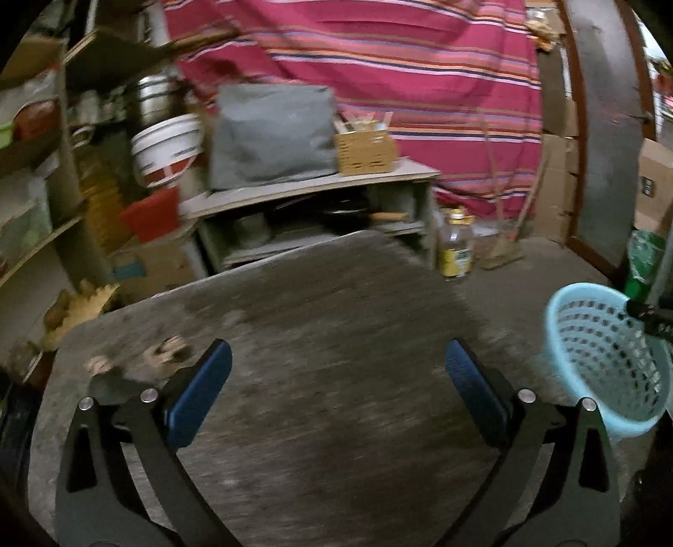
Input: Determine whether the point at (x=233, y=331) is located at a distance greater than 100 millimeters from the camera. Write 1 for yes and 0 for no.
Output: 1
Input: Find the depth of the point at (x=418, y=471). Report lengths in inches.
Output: 5.9 inches
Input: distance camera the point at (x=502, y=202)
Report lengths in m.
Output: 1.234 meters
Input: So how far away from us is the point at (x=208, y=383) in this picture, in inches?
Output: 3.3 inches
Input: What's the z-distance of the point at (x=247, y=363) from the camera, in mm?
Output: 273 millimeters
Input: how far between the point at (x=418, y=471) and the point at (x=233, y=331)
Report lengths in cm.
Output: 27.3 centimeters
